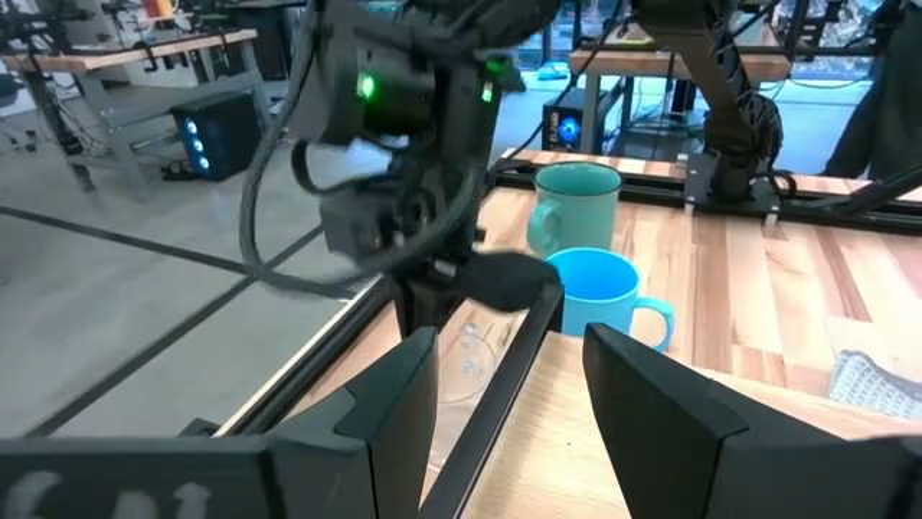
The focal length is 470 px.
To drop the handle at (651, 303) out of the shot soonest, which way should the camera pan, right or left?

left

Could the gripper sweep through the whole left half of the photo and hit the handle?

no

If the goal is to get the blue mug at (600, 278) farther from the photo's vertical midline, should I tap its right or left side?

left

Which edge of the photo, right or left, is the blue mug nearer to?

right

